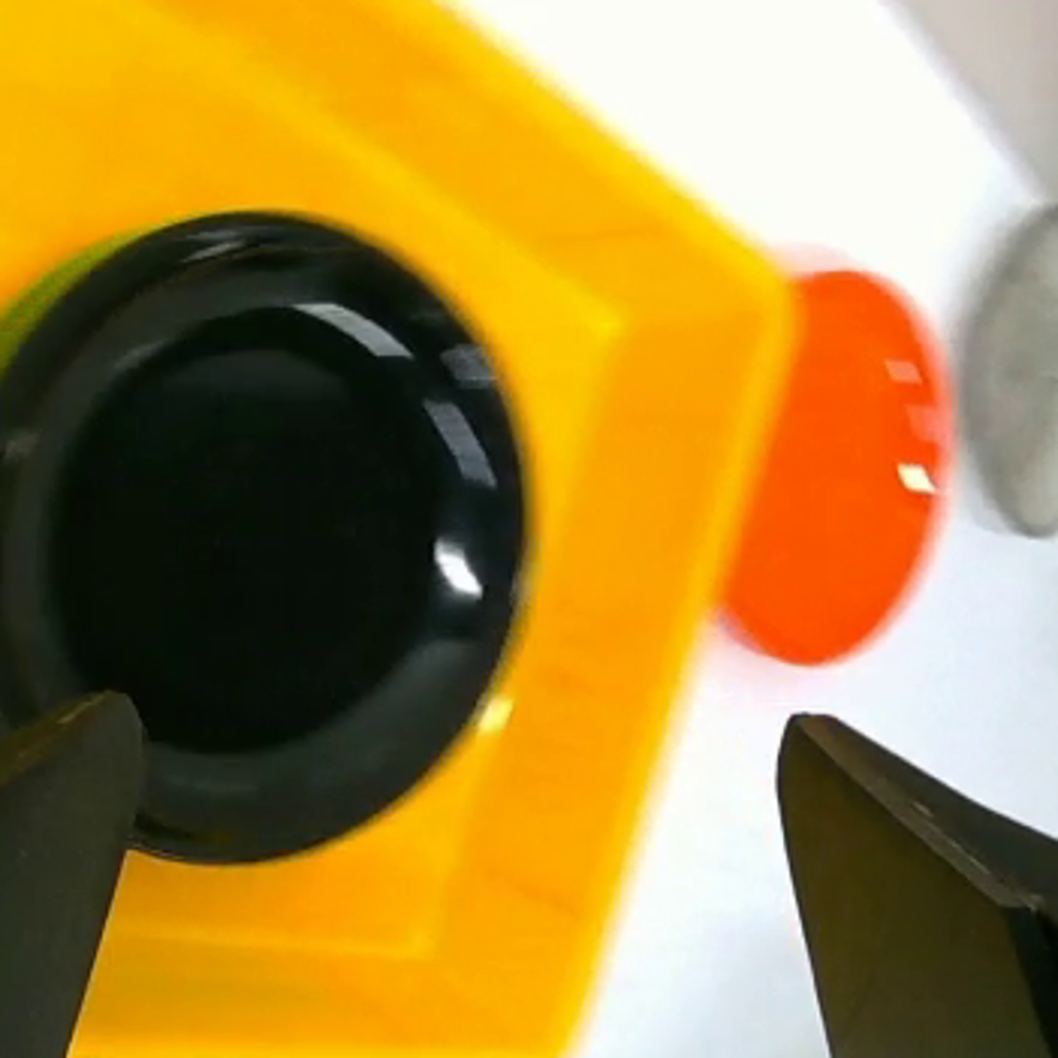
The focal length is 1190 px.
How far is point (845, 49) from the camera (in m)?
0.441
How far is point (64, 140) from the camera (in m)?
0.267
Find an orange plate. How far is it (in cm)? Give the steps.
Pixel: (845, 510)
Edge pixels: (808, 663), (893, 290)
Size in pixels = √((893 − 808)² + (663 − 290)²) = 383 px
True size ≈ 14.9 cm
Depth = focal length × true size ÷ size in pixels = 1190 × 14.9 ÷ 383 = 46.3 cm
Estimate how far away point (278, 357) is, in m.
0.269
